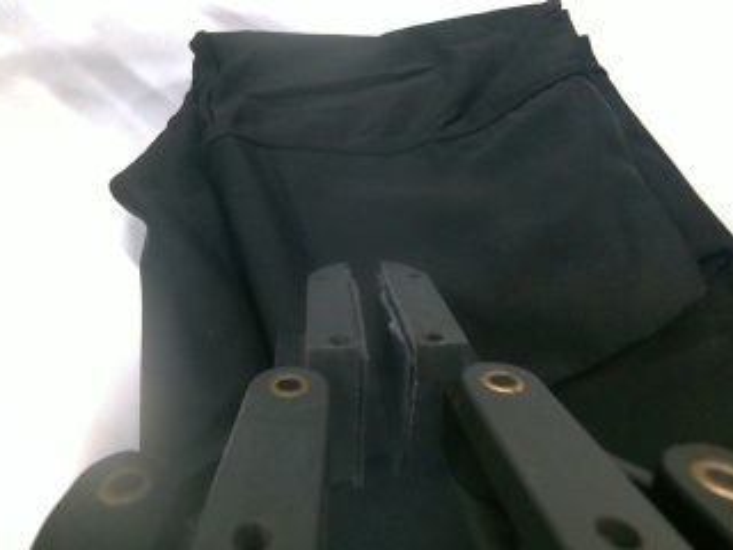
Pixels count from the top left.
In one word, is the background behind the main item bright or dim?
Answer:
Bright
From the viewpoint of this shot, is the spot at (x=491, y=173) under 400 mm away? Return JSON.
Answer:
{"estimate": true}
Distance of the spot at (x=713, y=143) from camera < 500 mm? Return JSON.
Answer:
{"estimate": true}
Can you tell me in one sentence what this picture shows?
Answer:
A dark two-fingered gripper is positioned over a dark folded garment lying on a white surface.
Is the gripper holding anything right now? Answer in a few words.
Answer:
No, nothing visible between its fingers
